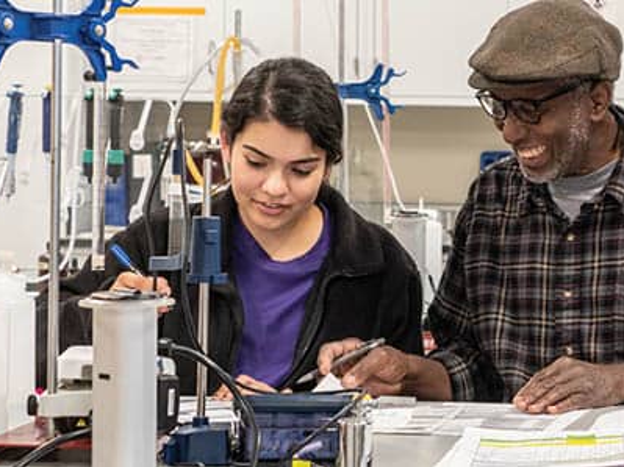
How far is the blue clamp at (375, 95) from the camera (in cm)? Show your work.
Endpoints: (339, 94), (405, 72)
Actual size ≈ 15.4 cm
Size in the image = √((405 − 339)² + (94 − 72)²) = 70 px
Focal length ≈ 1290 px
Distance from the camera = focal length × actual size ÷ size in the image = 1290 × 15.4 ÷ 70 = 283.8 cm
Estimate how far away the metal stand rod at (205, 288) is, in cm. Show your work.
Endpoints: (207, 159), (200, 419)
Actual size ≈ 27.4 cm
Size in the image = √((207 − 200)² + (419 − 159)²) = 260 px
Distance from the camera = focal length × actual size ÷ size in the image = 1290 × 27.4 ÷ 260 = 135.9 cm
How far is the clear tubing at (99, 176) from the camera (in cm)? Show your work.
Endpoints: (100, 83), (97, 269)
Actual size ≈ 31.9 cm
Size in the image = √((100 − 97)² + (269 − 83)²) = 186 px
Distance from the camera = focal length × actual size ÷ size in the image = 1290 × 31.9 ÷ 186 = 221.2 cm
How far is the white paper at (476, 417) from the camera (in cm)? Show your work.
Endpoints: (369, 419), (578, 419)
Actual size ≈ 26.2 cm
Size in the image = 578 − 369 = 209 px
Distance from the camera = focal length × actual size ÷ size in the image = 1290 × 26.2 ÷ 209 = 161.7 cm
